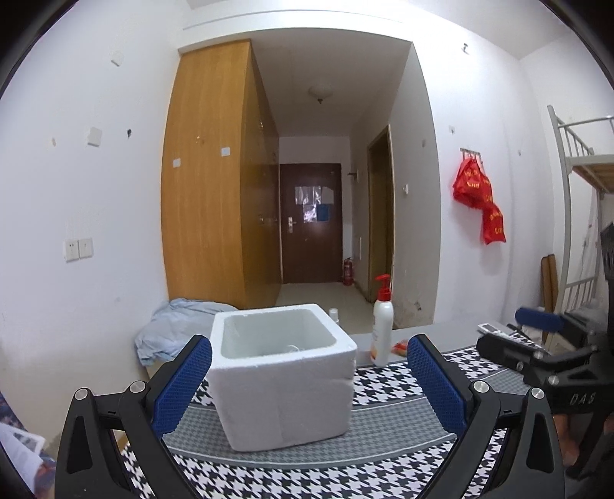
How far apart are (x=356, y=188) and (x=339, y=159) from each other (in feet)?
2.414

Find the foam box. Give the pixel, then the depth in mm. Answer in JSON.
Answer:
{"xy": [282, 384], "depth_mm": 243}

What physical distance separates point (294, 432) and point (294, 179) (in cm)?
391.8

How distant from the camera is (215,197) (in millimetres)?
1371

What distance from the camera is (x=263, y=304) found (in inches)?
85.61

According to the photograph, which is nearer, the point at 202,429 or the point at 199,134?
the point at 202,429

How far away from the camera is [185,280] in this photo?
1464 millimetres

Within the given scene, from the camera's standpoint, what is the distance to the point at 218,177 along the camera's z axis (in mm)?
1347

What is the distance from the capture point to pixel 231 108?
1.258m

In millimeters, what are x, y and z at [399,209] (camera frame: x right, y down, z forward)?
(826, -530, 2004)

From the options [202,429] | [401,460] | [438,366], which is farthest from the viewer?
[202,429]

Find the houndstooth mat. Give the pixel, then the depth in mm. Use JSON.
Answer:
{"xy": [383, 433], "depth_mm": 283}

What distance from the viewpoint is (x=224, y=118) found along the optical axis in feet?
4.171

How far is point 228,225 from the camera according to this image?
1408 millimetres

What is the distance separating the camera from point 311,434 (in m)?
0.273

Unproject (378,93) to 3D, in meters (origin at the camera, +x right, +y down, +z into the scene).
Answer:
(0.790, -1.977, 2.074)

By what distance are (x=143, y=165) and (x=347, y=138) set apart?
3502 millimetres

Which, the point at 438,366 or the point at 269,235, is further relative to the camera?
the point at 269,235

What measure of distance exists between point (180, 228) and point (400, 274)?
6.039 feet
